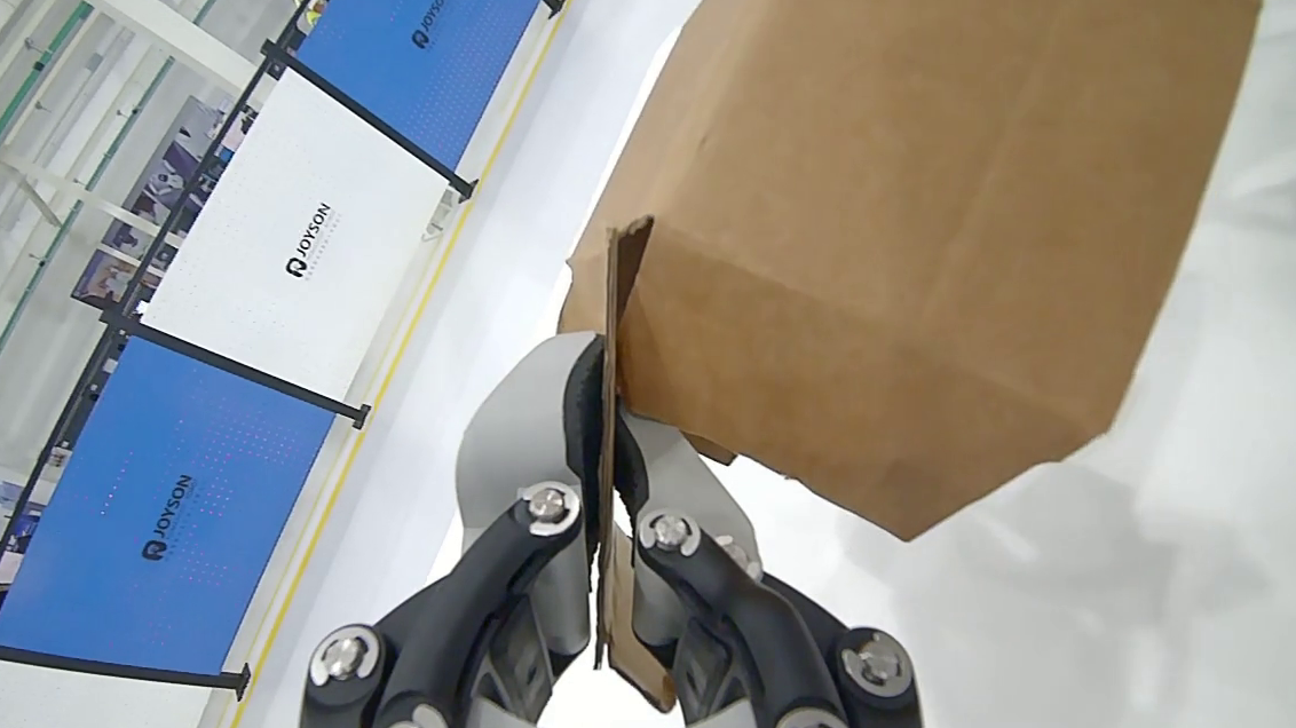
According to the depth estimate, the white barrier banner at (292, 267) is 2.54 m from the camera.
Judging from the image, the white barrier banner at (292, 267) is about 1.30 m long.
